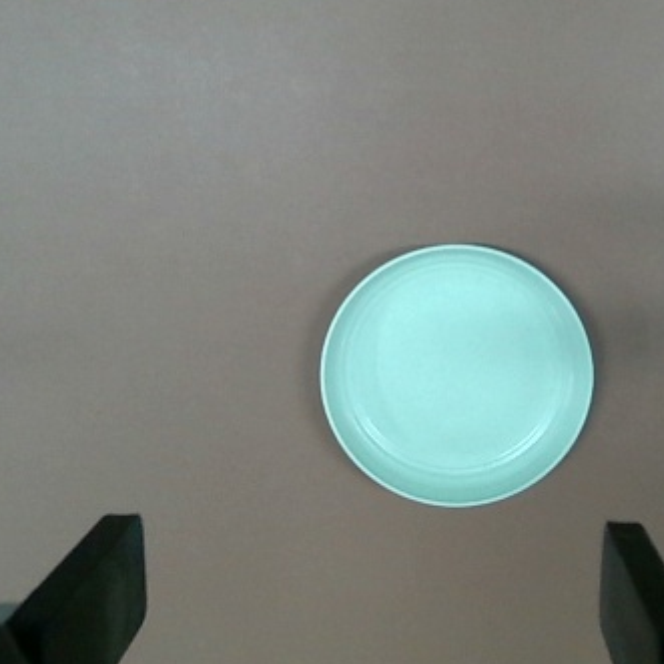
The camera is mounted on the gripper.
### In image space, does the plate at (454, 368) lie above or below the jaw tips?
The plate at (454, 368) appears above the jaw tips in the photo.

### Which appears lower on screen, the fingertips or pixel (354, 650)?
Pixel (354, 650) is lower in the 2D image.

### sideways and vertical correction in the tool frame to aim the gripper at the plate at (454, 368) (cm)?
You'd move 3.3 centimeters right and 5.1 centimeters down.

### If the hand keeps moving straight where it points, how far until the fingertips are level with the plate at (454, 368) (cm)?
Still 42.2 centimeters.

